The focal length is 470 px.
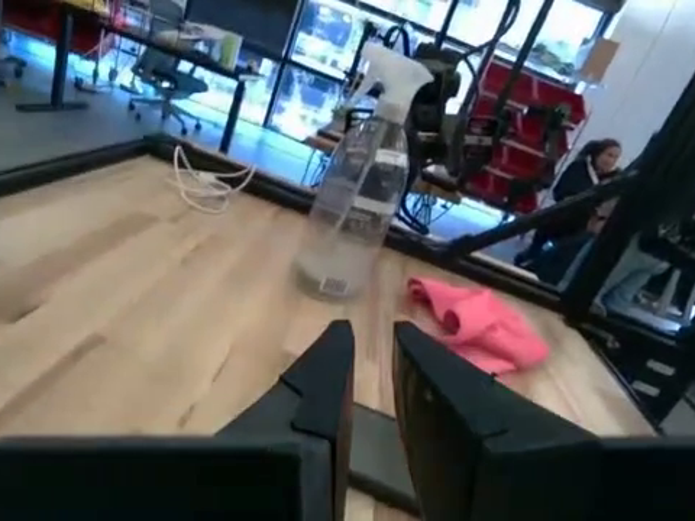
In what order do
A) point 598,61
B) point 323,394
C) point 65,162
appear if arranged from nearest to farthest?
point 323,394 → point 65,162 → point 598,61

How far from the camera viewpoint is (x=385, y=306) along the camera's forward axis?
523mm

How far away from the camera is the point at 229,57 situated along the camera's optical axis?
3.280 metres

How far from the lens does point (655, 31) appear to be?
3372mm

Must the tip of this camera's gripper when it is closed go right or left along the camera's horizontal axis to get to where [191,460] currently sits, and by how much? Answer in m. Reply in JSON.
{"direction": "left", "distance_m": 0.018}

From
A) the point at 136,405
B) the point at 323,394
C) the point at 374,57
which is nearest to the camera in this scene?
the point at 323,394

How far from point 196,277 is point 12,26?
4.405 m

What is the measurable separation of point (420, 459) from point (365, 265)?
42.5 cm

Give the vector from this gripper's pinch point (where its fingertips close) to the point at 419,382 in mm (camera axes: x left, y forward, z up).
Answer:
(-6, -28, -1)

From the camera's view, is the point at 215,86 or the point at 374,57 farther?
the point at 215,86

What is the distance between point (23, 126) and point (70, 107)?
0.734 m

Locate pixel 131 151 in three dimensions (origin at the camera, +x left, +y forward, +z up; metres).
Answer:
(0.315, 0.671, 0.159)

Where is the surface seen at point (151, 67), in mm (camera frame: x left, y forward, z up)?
(1615, 3798, 1589)

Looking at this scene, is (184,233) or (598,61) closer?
(184,233)

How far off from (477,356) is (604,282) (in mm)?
394

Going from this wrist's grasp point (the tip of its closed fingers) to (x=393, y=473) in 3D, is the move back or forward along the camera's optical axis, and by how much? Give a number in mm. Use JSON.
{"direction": "forward", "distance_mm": 195}

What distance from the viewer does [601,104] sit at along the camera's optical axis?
3514 millimetres

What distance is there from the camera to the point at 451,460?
0.069 m

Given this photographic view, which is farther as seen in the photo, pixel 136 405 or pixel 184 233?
pixel 184 233

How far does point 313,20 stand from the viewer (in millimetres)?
3521

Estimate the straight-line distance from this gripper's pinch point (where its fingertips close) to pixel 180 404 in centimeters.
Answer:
23.2

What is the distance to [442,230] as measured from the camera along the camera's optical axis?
771mm

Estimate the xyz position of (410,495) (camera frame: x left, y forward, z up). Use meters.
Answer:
(-0.039, 0.291, -0.147)

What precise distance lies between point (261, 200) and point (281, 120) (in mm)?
3217

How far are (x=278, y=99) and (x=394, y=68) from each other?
3.434 metres

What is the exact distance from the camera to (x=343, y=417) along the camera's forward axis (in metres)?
0.070

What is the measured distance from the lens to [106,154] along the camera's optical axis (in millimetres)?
615
